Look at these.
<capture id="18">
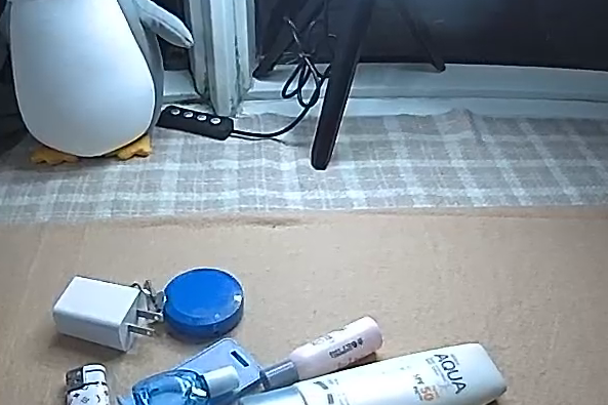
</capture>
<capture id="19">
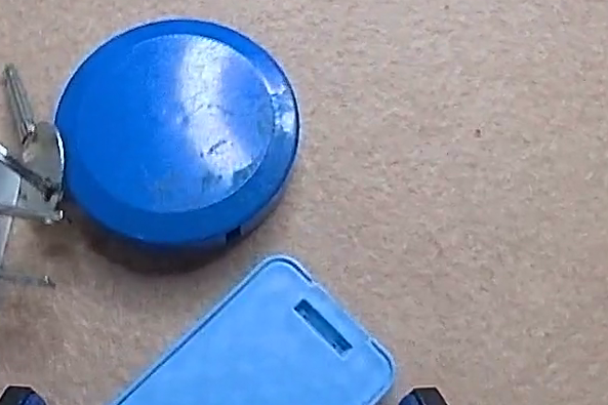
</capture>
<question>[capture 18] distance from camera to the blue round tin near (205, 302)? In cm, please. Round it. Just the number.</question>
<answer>38</answer>
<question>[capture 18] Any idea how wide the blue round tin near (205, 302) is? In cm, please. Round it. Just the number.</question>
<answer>5</answer>
